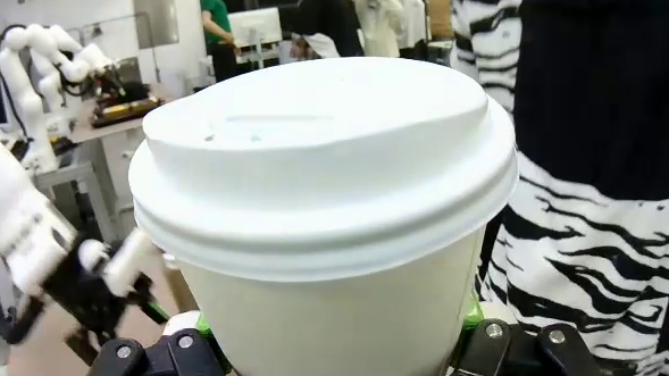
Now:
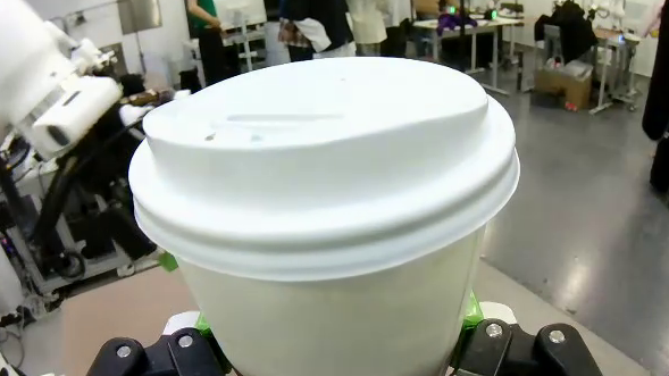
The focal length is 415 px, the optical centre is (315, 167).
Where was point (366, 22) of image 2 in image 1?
[378, 39]
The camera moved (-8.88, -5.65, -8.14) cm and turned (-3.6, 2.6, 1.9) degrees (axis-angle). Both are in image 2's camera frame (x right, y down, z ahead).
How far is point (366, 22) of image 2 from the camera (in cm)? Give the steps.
Match in image 1: (378, 39)
Lens distortion: too large to triangulate
Depth by eye ≈ 325.5 cm
